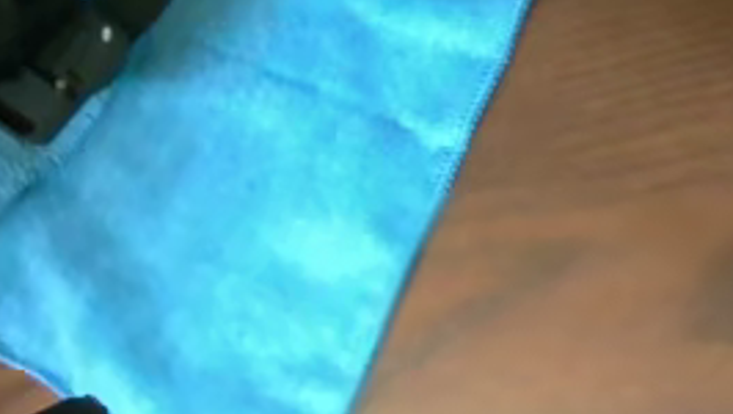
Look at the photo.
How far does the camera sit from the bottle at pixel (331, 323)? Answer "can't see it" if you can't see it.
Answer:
can't see it
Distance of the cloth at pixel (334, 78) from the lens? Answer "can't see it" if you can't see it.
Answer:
345 millimeters, roughly.
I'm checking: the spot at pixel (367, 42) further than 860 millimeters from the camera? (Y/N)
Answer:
N
